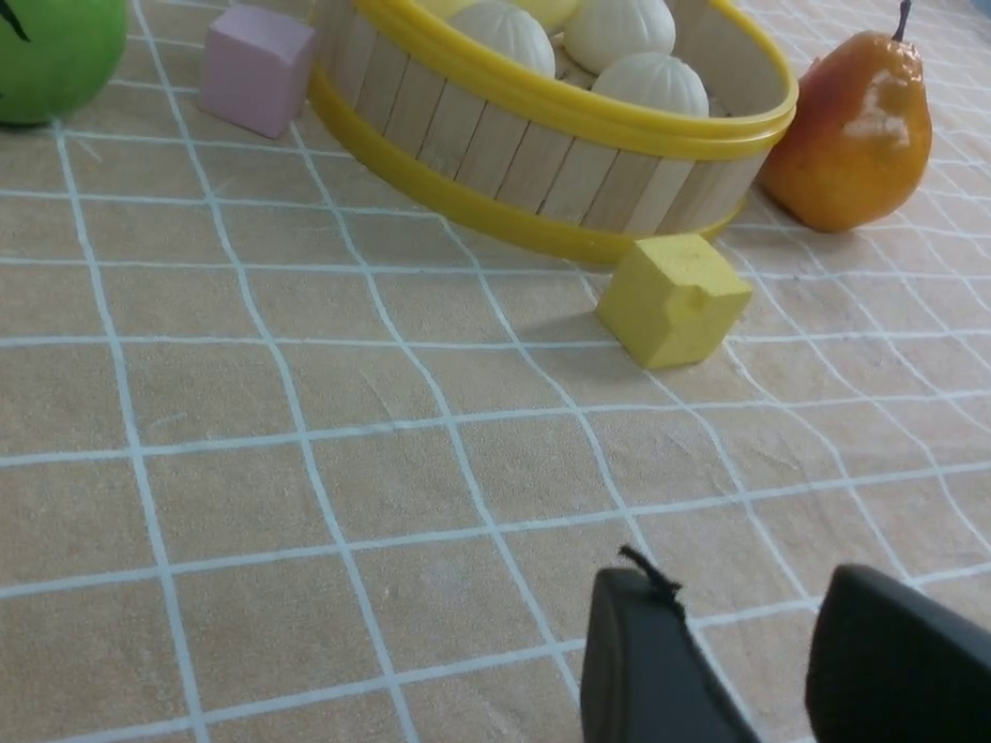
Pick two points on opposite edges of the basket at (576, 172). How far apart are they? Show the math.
Real size ≈ 18.3 cm
Edges: (330, 131), (783, 131)
Apparent size = 783 − 330 = 453 px
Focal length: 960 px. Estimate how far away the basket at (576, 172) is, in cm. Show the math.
Distance = focal length × real size ÷ apparent size = 960 × 18.3 ÷ 453 = 38.8 cm
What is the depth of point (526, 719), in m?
0.237
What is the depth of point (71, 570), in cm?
22.9
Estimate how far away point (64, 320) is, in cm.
28.4
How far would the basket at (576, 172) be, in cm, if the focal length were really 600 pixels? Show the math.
Distance = focal length × real size ÷ apparent size = 600 × 18.3 ÷ 453 = 24.2 cm
